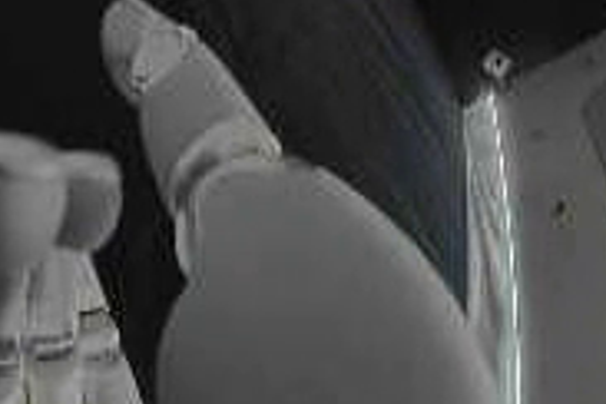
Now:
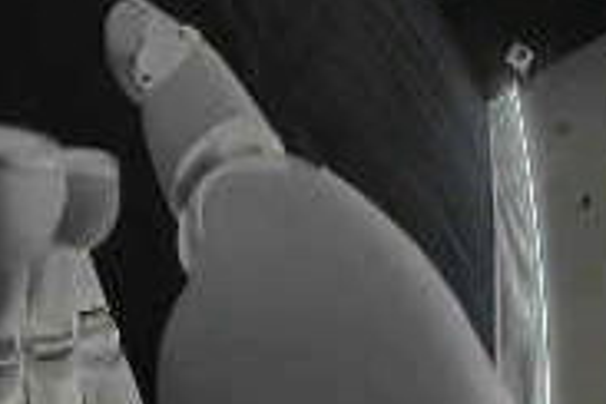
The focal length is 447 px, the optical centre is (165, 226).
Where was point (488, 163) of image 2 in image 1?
[463, 166]
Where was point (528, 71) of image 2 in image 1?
[504, 77]
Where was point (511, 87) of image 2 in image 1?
[488, 92]
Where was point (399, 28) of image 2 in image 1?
[375, 28]
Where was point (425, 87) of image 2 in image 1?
[400, 88]
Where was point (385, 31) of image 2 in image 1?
[361, 31]
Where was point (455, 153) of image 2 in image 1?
[429, 155]
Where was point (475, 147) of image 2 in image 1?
[449, 149]
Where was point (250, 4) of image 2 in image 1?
out of view
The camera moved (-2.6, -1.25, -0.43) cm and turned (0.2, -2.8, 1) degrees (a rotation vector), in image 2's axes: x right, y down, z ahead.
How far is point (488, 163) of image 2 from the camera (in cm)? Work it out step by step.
Same point in image 1: (463, 166)
Lens distortion: too large to triangulate
Estimated depth ≈ 215.3 cm
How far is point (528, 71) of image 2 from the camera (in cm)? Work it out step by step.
Same point in image 1: (504, 77)
Lens distortion: too large to triangulate
Estimated depth ≈ 239.9 cm
